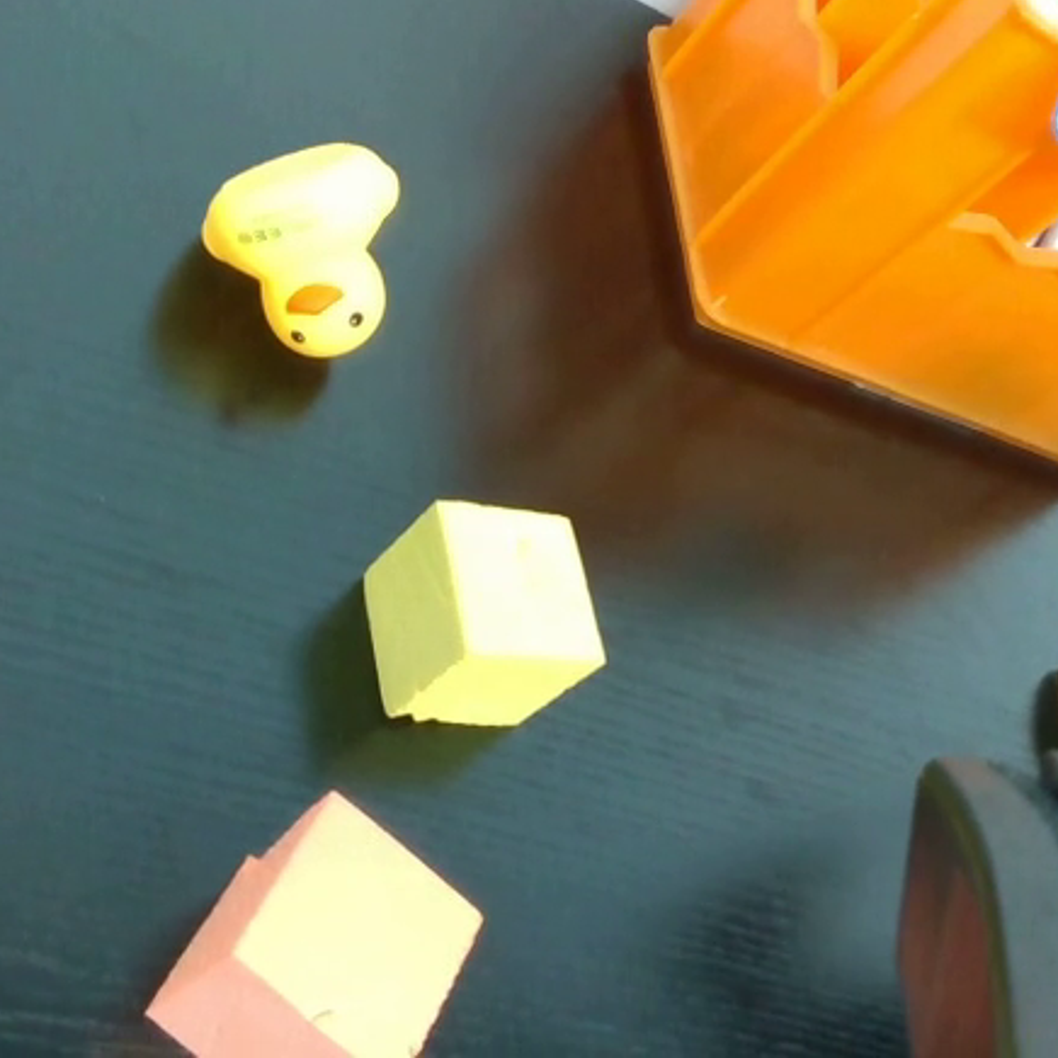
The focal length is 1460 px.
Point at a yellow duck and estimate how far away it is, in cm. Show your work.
Location: (299, 219)
Edges: (262, 163), (383, 312)
Size in the image = √((383 - 262)² + (312 - 163)²) = 192 px
Real size ≈ 4.7 cm
Depth = focal length · real size / size in the image = 1460 · 4.7 / 192 = 35.7 cm
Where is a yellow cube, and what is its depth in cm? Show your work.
Location: (481, 619)
Edges: (373, 631), (588, 594)
Size in the image = √((588 - 373)² + (631 - 594)²) = 218 px
Real size ≈ 4.9 cm
Depth = focal length · real size / size in the image = 1460 · 4.9 / 218 = 32.8 cm
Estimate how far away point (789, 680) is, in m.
0.401
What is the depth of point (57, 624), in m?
0.293
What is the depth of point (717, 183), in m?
0.481
